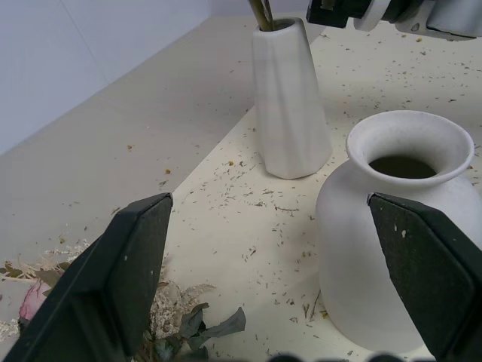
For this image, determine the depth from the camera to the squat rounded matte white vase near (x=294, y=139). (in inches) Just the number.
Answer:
10.7
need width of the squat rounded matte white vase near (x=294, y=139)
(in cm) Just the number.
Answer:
5.7
